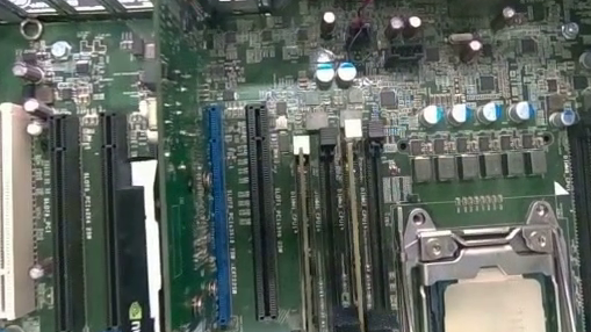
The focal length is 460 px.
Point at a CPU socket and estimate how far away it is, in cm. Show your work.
Location: (491, 314)
Endpoints: (403, 304), (574, 295)
Span in the image = sqrt((574 - 403)^2 + (304 - 295)^2) = 171 px
Physical span: about 7.7 cm
Depth = focal length * physical span / span in the image = 460 * 7.7 / 171 = 20.7 cm
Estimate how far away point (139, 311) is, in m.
0.13
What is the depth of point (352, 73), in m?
0.20
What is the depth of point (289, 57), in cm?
20.5
